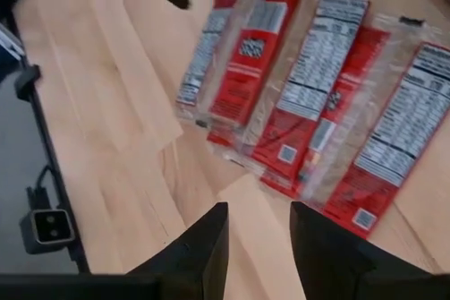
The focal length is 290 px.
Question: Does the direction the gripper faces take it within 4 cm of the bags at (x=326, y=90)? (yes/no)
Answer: no

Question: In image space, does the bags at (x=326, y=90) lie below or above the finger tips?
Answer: above

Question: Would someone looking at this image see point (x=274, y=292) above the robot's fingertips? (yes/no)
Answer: no

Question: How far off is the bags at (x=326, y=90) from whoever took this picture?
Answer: roughly 23.5 cm

